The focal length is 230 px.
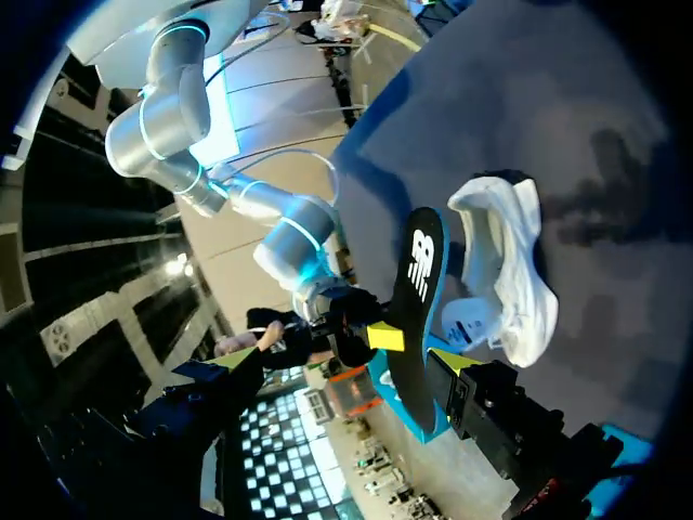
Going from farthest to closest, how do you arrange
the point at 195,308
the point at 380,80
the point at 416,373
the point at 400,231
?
the point at 195,308, the point at 380,80, the point at 400,231, the point at 416,373

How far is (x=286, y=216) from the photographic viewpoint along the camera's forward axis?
1.408 feet

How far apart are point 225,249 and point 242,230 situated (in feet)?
0.84

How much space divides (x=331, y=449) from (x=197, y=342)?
4.95m

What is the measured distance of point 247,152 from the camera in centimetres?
178.4

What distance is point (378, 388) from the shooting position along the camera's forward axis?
31.88 inches

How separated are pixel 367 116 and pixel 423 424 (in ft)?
2.19

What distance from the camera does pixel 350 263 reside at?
1896 millimetres

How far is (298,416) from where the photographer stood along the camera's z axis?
5.59 meters

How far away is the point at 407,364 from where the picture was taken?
207mm

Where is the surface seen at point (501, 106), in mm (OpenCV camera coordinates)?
(214, -216, 199)

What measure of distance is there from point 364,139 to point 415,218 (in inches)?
19.88

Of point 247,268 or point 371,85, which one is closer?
point 371,85

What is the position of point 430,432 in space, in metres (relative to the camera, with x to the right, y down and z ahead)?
(0.097, 0.190, 0.195)

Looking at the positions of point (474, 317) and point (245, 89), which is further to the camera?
point (245, 89)

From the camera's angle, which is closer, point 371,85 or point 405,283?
point 405,283

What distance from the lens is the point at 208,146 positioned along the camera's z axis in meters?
1.42

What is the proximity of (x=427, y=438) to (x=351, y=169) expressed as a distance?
2.930 feet

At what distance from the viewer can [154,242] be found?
4490mm

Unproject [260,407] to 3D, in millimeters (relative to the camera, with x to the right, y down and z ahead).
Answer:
(-2634, 4450, 5803)

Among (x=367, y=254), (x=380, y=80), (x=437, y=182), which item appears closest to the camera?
(x=437, y=182)

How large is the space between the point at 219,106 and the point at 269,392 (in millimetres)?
7276

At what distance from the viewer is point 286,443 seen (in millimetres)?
4943
